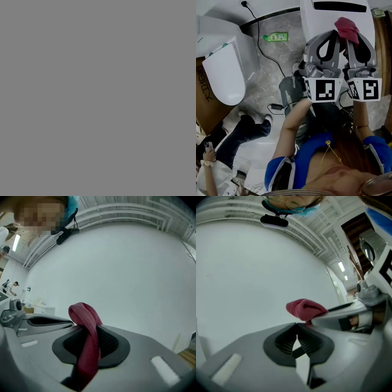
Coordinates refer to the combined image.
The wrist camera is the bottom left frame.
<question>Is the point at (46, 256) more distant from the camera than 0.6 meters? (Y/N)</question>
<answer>Y.</answer>
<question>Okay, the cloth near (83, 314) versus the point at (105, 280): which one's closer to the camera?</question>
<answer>The cloth near (83, 314) is the nearer one.</answer>
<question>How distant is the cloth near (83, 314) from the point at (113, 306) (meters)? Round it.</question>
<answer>Around 0.40 meters, point to point.</answer>
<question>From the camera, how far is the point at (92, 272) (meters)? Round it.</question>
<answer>Close to 0.60 meters.</answer>
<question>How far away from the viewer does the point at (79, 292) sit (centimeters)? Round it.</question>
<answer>I'd estimate 58 centimeters.</answer>
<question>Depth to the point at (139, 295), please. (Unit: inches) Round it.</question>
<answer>17 inches, roughly.</answer>
